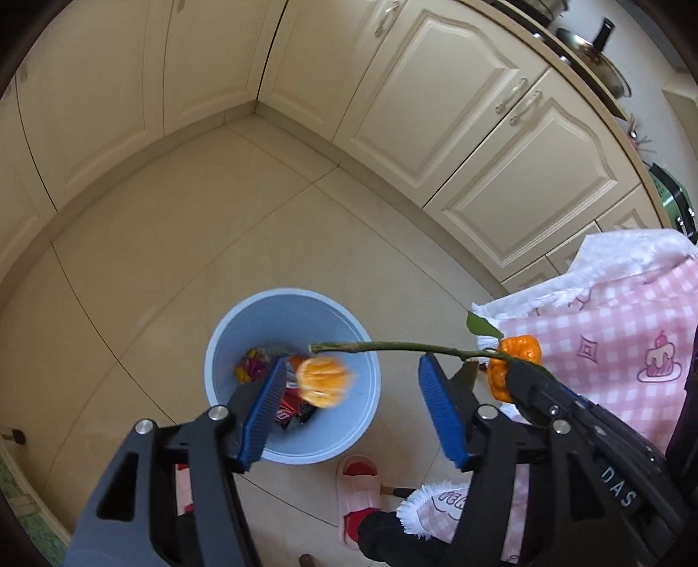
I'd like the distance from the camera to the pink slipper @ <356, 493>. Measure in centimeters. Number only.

46.2

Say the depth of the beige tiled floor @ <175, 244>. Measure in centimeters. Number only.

59.4

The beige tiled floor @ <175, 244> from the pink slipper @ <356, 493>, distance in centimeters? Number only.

74.6

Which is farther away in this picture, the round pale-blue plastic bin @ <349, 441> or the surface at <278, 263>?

surface at <278, 263>

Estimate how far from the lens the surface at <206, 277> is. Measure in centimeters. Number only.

59.8

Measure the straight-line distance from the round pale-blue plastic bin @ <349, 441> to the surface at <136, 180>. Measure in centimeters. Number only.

93.5

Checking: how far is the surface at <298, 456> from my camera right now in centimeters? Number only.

29.6

